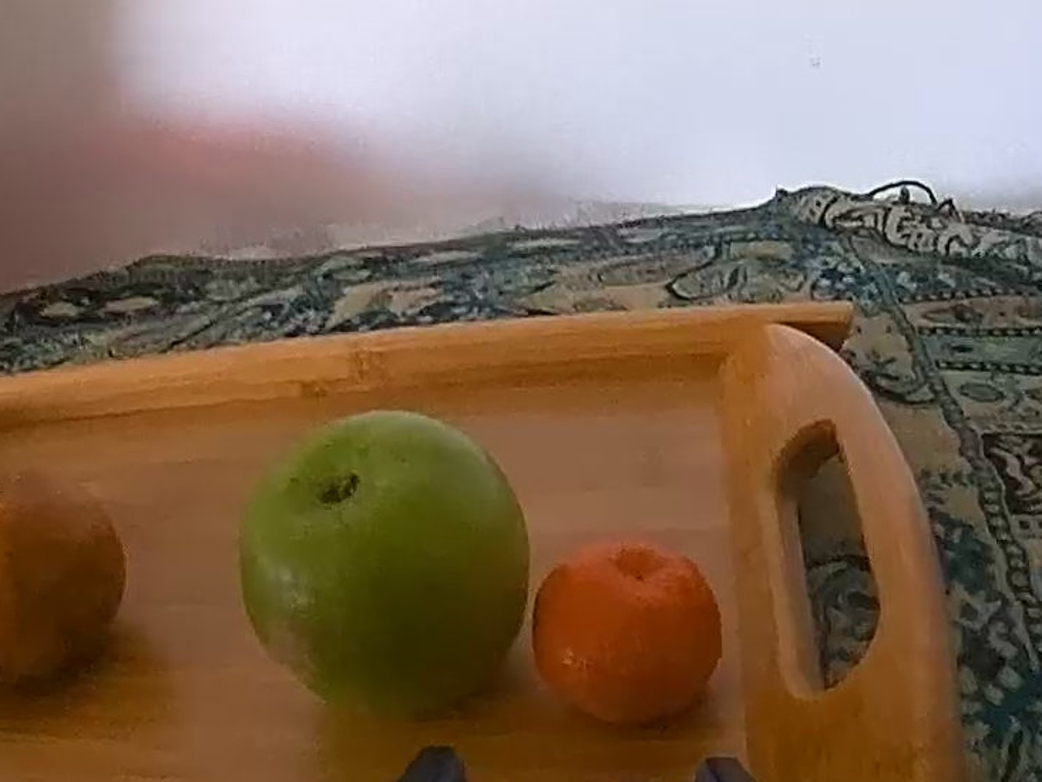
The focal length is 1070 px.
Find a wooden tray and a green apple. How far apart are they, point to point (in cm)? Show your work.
Wooden tray: pixel (679, 429), depth ≈ 30.5 cm
Green apple: pixel (386, 532), depth ≈ 19.0 cm
Difference in the image plane ≈ 6.9 cm
Depth difference = 30.5 − 19.0 = 11.5 cm
Distance = √(difference in the image plane² + depth difference²) = √(6.9² + 11.5²) = 13.4 cm
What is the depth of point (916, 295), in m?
0.400
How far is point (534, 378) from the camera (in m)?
0.336
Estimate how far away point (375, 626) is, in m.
0.191
